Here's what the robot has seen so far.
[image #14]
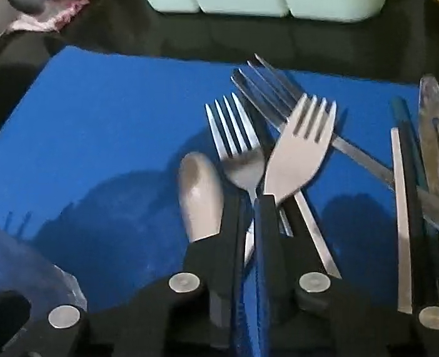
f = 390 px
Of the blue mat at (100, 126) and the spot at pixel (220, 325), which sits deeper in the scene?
blue mat at (100, 126)
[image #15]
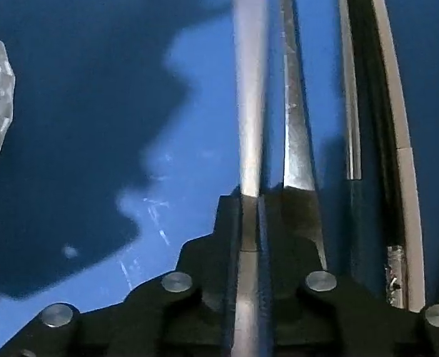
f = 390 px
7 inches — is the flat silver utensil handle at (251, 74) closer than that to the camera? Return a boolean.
True
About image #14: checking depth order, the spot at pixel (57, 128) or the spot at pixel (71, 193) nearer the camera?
spot at pixel (71, 193)
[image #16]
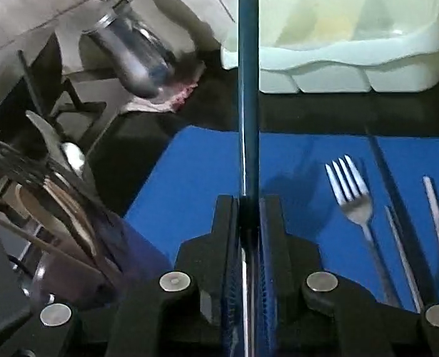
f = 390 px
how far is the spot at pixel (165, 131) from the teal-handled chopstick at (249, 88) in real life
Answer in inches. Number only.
14.4
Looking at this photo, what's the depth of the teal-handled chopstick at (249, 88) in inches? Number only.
5.1
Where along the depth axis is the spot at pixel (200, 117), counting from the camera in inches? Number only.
18.0
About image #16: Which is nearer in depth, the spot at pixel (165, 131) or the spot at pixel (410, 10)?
spot at pixel (410, 10)
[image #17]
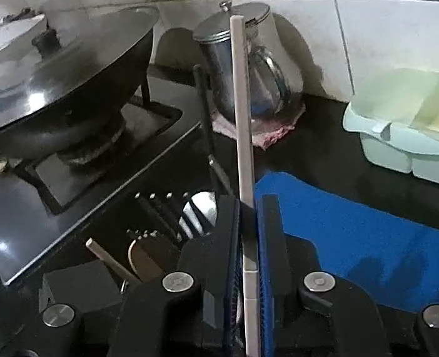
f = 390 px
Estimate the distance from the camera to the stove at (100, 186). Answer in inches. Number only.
20.6
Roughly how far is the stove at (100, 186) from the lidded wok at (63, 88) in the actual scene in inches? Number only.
6.4
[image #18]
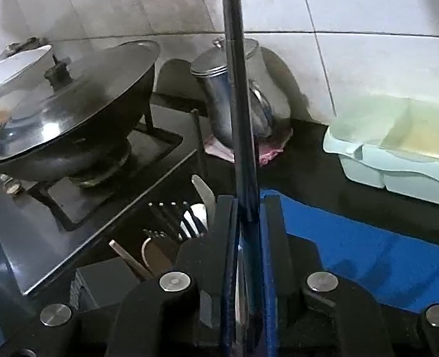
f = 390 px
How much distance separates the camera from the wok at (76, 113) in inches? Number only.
18.9
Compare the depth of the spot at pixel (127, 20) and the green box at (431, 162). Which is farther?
spot at pixel (127, 20)
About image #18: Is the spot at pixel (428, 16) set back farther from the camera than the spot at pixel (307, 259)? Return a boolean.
True
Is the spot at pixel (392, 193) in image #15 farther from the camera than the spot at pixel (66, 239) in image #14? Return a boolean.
False
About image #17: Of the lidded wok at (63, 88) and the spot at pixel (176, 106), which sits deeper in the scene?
spot at pixel (176, 106)
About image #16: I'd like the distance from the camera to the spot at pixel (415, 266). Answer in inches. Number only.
8.8
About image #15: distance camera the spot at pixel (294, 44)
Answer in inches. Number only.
4.9
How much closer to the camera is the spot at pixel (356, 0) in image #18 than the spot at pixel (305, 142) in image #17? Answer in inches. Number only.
3.2
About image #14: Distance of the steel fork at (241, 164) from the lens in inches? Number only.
8.2
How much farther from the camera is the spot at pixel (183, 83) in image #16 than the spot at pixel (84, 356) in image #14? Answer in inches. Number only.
16.8
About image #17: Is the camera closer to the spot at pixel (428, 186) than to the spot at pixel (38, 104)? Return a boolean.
True
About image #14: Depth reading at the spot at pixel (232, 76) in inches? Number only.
9.4
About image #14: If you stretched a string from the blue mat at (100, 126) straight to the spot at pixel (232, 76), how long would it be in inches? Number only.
4.1
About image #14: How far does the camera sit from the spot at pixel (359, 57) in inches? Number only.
8.7
